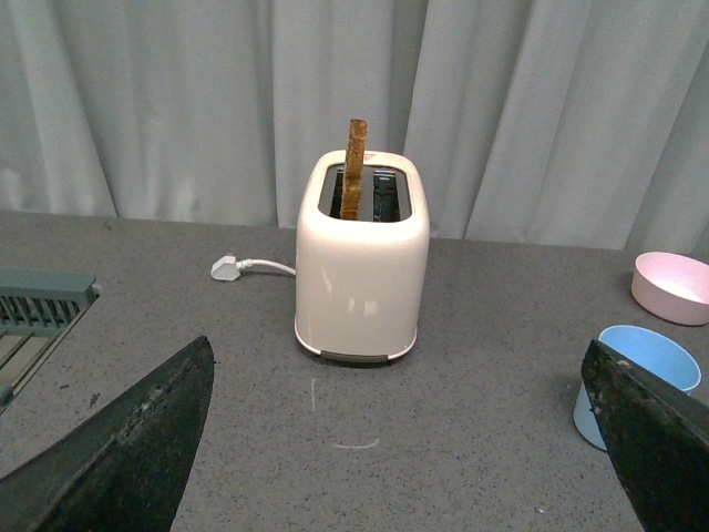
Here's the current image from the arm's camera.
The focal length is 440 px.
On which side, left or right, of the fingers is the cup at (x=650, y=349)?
Right.

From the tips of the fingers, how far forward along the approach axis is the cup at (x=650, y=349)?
236 mm.

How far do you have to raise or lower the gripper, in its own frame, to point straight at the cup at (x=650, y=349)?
198 mm down.

